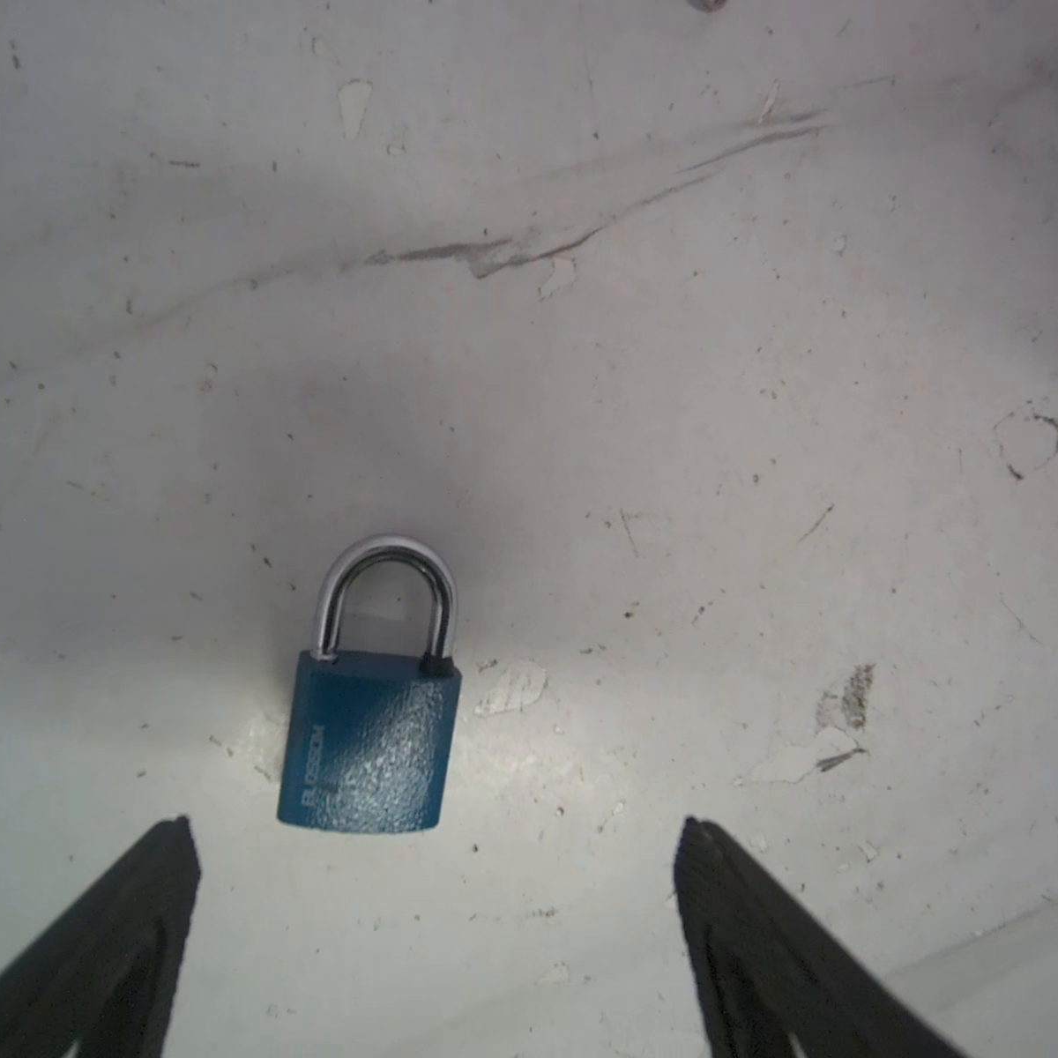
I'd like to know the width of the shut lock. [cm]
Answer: 3.7
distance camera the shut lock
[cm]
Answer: 13.1
